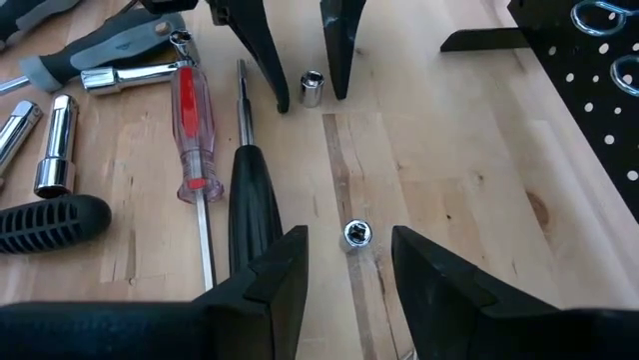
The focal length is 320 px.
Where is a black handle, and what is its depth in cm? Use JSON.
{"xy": [47, 225], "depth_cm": 15.3}
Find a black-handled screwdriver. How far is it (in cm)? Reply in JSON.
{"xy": [132, 36], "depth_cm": 21.2}
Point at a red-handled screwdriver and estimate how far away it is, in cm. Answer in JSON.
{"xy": [201, 190], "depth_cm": 17.6}
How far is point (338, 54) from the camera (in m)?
0.21
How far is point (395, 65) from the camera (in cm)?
25.5
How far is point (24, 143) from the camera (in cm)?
19.6
